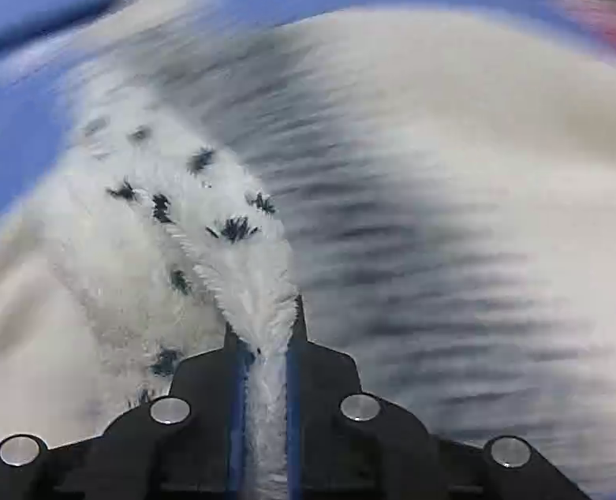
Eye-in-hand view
(1) Judging by depth only, is the point at [20, 476] nearer to the viewer than the point at [20, 49]?
Solution: Yes
(2) Quick one: the point at [41, 42] nearer the lens than the point at [188, 418]?
Solution: No
(3) please estimate depth for the point at [143, 460]
Measure in cm. Round it. Tell me briefly.
Solution: About 7 cm.
(4) Is the point at [177, 431] more in the foreground than the point at [0, 53]?
Solution: Yes
(5) Please estimate how far the point at [41, 42] lies from the point at [0, 53]. Measure in cm. Round it. Tell me briefly.
Solution: ~7 cm
(6) Not the pixel distance, the real one: how far is the point at [177, 431] from the point at [20, 49]? Measure in cm. Round it. Tell me briefly.
Solution: I'd say 64 cm.
